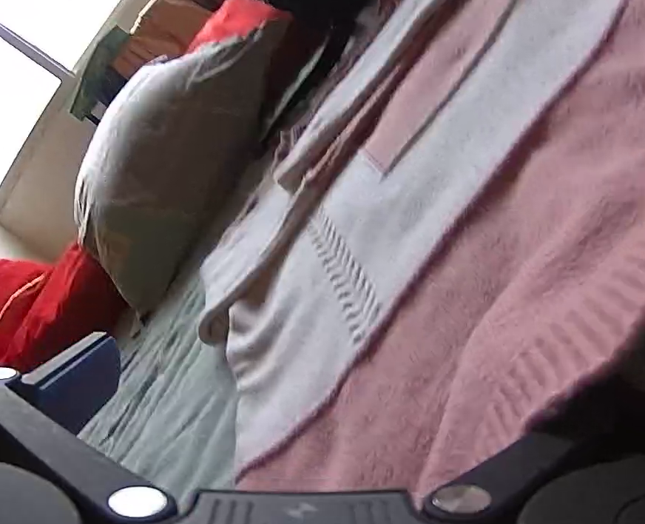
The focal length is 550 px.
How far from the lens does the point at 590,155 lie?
0.583 feet

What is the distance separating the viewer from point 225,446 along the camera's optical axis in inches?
11.97

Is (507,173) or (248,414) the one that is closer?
(507,173)

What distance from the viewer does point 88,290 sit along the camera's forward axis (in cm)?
87.4

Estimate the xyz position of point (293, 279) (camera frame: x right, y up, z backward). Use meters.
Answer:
(-0.018, -0.011, -0.345)

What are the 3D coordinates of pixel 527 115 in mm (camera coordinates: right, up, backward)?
(90, 62, -223)

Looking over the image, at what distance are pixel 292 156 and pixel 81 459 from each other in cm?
39.1

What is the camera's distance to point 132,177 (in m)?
0.757

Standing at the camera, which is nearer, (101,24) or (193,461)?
(193,461)

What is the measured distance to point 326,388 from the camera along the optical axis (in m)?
0.243

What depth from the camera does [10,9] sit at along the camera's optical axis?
213.2 centimetres

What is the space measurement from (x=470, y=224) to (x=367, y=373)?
0.240ft

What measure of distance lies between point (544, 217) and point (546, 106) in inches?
2.43

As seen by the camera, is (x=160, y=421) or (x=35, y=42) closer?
(x=160, y=421)

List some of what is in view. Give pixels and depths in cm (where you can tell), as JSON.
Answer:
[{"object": "green quilted bedspread", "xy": [166, 377]}, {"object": "pink-and-white knit sweater", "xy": [566, 126], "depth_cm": 19.7}]

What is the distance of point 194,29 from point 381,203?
1693mm

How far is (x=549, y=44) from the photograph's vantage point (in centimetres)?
23.7

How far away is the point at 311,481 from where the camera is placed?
0.212 meters
